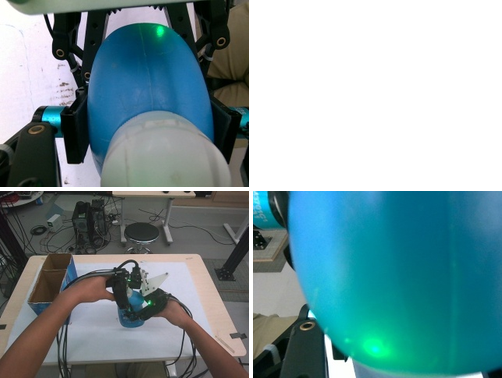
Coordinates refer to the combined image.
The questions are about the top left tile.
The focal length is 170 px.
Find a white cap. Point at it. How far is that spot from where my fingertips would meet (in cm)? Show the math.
Where the fingertips would meet: pixel (142, 104), depth ≈ 11.4 cm
White cap: pixel (165, 155), depth ≈ 5.4 cm
Ahead = object depth - fingertip depth = 5.4 - 11.4 = -6.0 cm
Right of the fingertips ≈ 0.2 cm
Down from the fingertips ≈ 1.2 cm
Distance = sqrt(ahead^2 + right^2 + down^2) = sqrt((-6.0)^2 + 0.2^2 + 1.2^2) = 6.1 cm
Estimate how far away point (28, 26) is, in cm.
29.7
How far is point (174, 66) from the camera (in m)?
0.083
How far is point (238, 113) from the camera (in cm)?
7.6
